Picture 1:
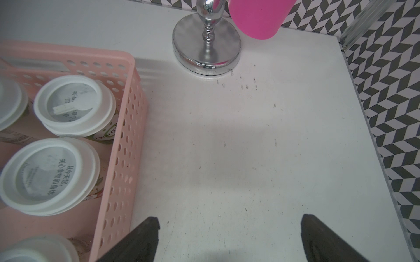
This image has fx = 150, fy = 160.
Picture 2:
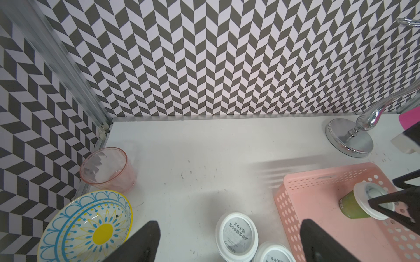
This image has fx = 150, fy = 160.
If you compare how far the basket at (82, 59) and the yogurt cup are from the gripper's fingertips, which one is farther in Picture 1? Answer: basket
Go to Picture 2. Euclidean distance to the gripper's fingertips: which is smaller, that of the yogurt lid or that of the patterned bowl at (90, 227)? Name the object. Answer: yogurt lid
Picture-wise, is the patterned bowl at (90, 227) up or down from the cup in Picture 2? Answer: down
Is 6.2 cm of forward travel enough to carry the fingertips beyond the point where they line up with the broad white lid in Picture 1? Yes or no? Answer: No
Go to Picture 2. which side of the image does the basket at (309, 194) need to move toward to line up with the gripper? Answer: left
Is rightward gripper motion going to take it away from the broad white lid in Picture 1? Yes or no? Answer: Yes
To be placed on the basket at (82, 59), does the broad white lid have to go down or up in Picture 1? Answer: up
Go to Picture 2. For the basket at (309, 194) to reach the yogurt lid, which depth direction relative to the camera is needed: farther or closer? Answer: closer
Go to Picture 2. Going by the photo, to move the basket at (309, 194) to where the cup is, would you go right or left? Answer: left
